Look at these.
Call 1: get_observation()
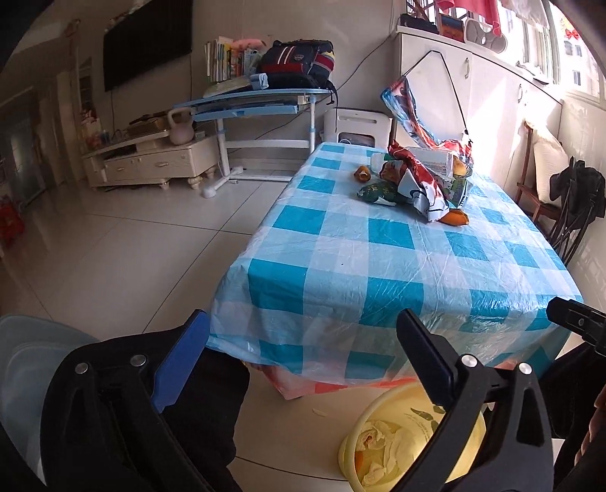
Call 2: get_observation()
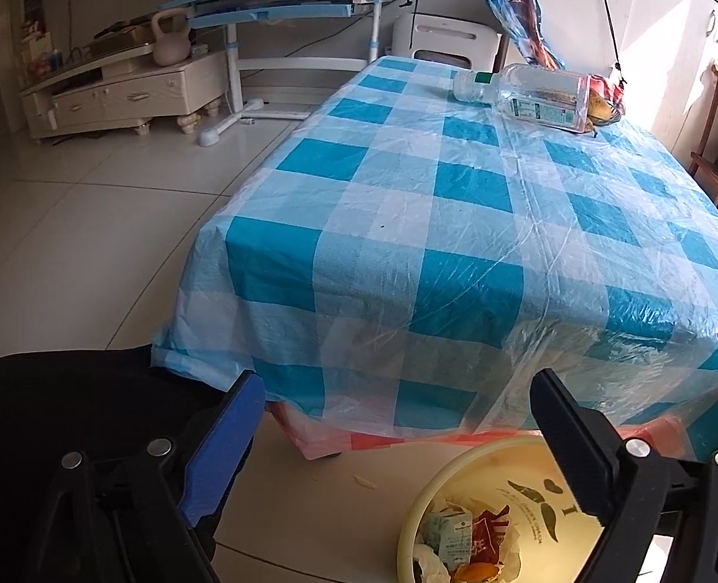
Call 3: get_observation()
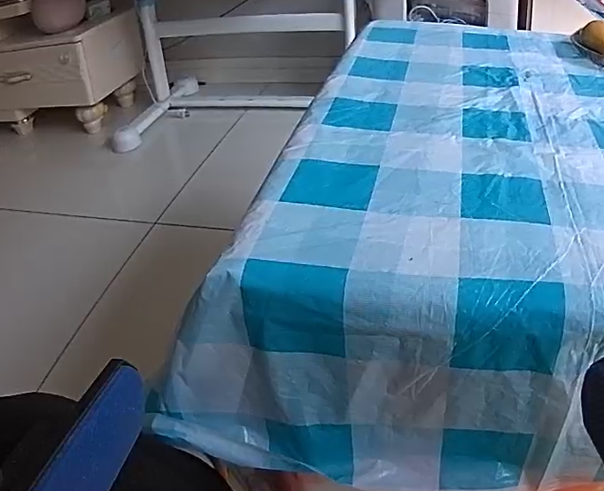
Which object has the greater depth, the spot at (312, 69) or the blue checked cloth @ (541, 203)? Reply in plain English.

Out of the spot at (312, 69) and the blue checked cloth @ (541, 203), the one further from the camera is the spot at (312, 69).

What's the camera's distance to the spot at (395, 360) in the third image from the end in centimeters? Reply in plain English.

The distance from the camera to the spot at (395, 360) in the third image from the end comes out to 23.6 cm.

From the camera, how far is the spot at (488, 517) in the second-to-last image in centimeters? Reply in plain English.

The picture puts the spot at (488, 517) in the second-to-last image at a depth of 40.4 cm.

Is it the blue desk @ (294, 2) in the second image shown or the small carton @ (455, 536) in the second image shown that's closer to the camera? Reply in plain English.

Comparing how far the blue desk @ (294, 2) in the second image shown and the small carton @ (455, 536) in the second image shown are from the camera, the nearer is the small carton.

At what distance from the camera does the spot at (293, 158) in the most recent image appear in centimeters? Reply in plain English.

From the lens, the spot at (293, 158) in the most recent image is about 37.9 cm away.

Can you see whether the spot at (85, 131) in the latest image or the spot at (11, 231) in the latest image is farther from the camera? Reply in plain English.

Of the spot at (85, 131) in the latest image and the spot at (11, 231) in the latest image, the one farther from the camera is the spot at (85, 131) in the latest image.

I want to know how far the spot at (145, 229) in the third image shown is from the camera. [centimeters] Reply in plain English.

The camera sees the spot at (145, 229) in the third image shown at a depth of 111.1 cm.

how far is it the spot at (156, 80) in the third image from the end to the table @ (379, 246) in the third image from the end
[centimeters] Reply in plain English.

Taking depth into account, the spot at (156, 80) in the third image from the end and the table @ (379, 246) in the third image from the end are 212.8 cm apart.

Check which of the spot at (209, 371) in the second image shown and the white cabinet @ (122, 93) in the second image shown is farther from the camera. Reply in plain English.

Looking at the spot at (209, 371) in the second image shown and the white cabinet @ (122, 93) in the second image shown, the one further back is the white cabinet @ (122, 93) in the second image shown.

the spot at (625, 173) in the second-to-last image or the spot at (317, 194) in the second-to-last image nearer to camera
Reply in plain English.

Between the spot at (625, 173) in the second-to-last image and the spot at (317, 194) in the second-to-last image, the one closer to the camera is the spot at (317, 194) in the second-to-last image.

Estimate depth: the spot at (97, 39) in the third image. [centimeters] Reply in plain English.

Relative to the camera, the spot at (97, 39) in the third image sits at a depth of 138.7 cm.

